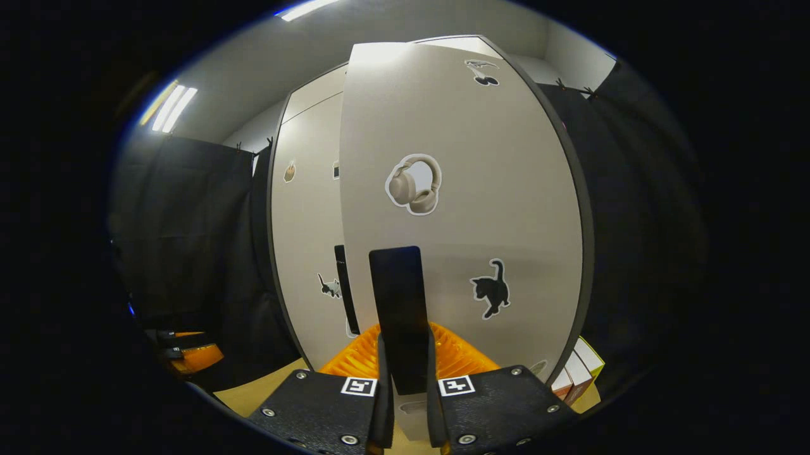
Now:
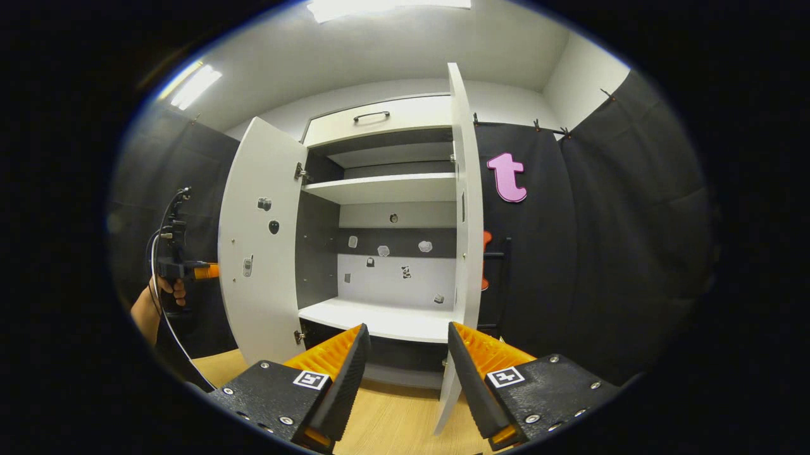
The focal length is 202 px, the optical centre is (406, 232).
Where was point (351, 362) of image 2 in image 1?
on the gripper
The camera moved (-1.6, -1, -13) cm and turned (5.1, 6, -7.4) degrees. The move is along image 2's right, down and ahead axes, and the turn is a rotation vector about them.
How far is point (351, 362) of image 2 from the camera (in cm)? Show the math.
Same point in image 1: it moves with the camera, so can't triangulate
Depth ≈ 8.7 cm
